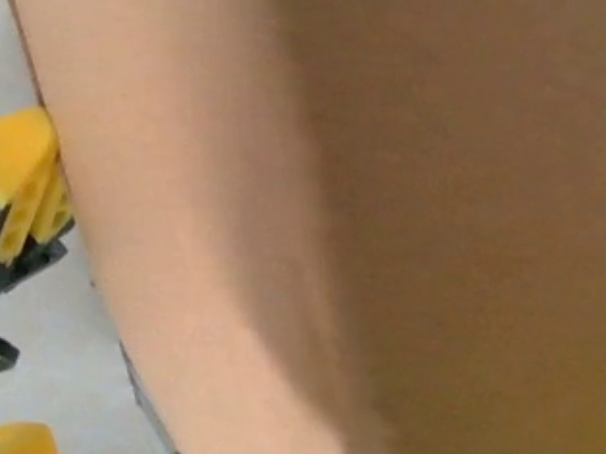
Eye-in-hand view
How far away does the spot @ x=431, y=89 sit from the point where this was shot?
71 mm.
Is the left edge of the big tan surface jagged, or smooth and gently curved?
smooth and gently curved
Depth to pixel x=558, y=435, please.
86 mm.
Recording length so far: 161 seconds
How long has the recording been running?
161 seconds
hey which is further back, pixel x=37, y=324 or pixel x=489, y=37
Pixel x=37, y=324.
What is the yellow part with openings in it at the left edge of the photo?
a gripper finger
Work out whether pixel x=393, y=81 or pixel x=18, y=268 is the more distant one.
Pixel x=18, y=268.
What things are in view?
a large tan-brown surface, yellow and black gripper parts, a pale grey surface
